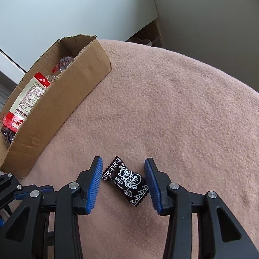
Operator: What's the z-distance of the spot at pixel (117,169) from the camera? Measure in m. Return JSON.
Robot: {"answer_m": 0.128}
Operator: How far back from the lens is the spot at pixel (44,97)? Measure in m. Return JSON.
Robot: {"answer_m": 0.130}
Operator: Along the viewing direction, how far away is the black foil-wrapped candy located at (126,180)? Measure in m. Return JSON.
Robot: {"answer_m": 0.120}
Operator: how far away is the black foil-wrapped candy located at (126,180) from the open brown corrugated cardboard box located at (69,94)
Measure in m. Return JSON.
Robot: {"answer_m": 0.129}
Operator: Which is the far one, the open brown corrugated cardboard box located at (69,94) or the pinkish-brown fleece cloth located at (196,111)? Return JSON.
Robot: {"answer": "open brown corrugated cardboard box"}
